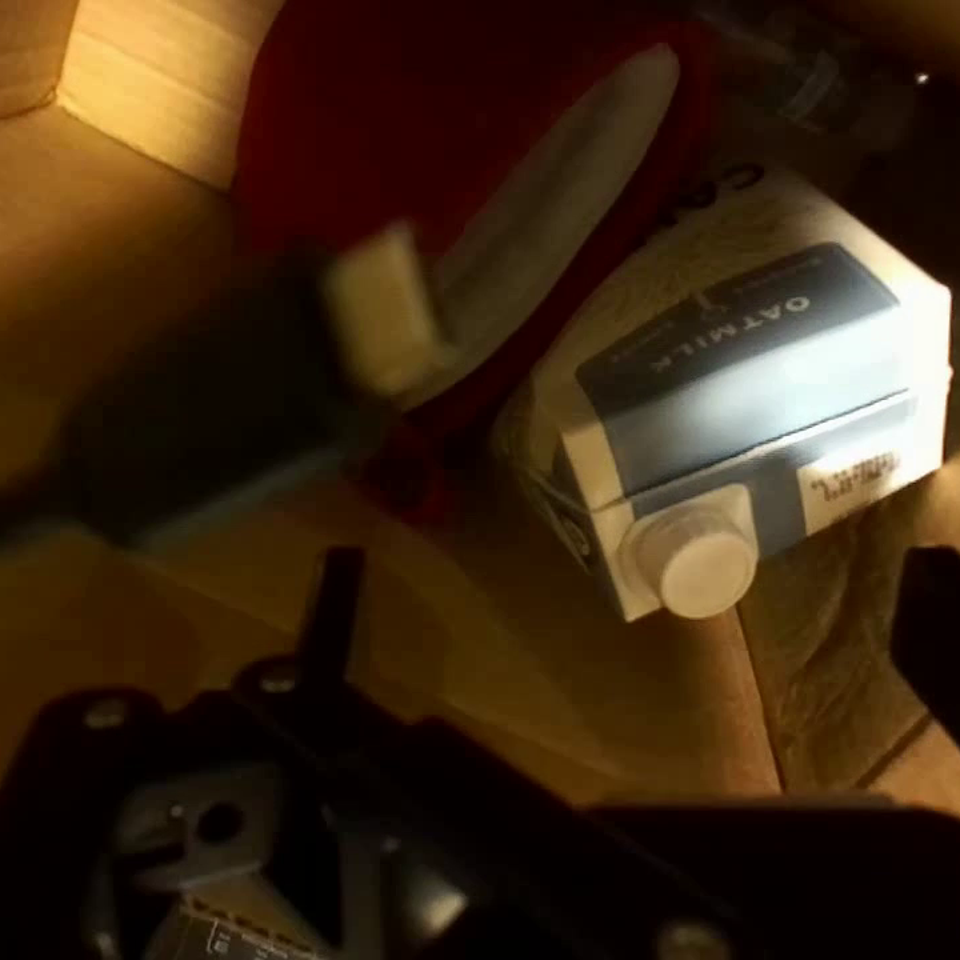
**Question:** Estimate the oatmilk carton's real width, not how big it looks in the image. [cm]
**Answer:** 10.6

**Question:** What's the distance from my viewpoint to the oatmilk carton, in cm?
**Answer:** 23.1

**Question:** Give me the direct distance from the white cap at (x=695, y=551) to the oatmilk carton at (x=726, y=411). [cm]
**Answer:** 3.4

